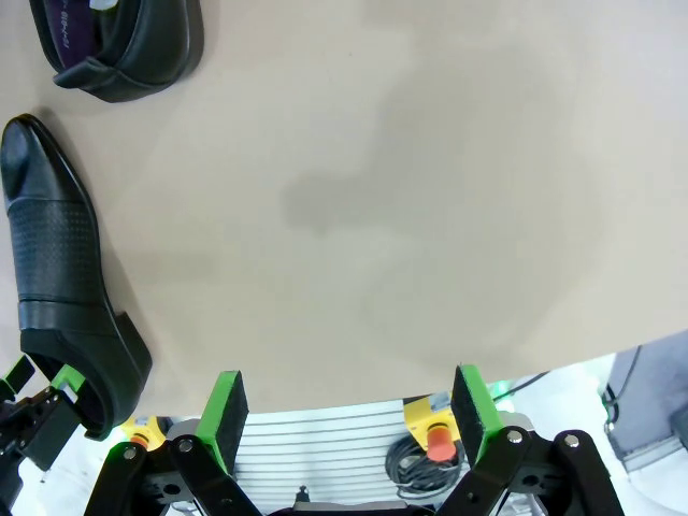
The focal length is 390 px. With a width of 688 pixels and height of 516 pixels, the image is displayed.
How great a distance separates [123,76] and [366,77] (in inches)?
5.59

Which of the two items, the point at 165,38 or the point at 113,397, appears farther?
the point at 113,397

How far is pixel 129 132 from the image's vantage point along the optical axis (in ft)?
0.784

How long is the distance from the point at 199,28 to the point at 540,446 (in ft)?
0.878

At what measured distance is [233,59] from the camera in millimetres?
217

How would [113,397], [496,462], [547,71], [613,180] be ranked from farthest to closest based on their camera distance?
1. [113,397]
2. [613,180]
3. [547,71]
4. [496,462]

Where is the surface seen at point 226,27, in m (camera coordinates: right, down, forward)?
(-0.074, -0.150, 0.206)

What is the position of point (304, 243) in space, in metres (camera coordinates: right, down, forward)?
(-0.029, -0.017, 0.282)

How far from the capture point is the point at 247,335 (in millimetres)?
327

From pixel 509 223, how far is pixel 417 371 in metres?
0.158

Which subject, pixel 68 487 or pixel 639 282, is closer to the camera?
pixel 639 282

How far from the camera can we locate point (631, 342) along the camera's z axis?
33.0 cm

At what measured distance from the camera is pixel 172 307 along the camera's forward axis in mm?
315

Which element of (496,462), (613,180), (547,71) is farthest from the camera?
(613,180)

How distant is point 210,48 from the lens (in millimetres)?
213

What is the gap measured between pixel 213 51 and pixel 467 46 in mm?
160

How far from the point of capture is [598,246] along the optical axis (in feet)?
0.904

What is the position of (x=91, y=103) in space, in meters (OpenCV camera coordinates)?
(-0.186, -0.120, 0.227)

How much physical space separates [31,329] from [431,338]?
1.070ft

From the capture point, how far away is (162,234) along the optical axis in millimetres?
280

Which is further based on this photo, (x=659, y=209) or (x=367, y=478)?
(x=367, y=478)

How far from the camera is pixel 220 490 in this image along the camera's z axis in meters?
0.078

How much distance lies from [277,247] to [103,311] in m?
0.153
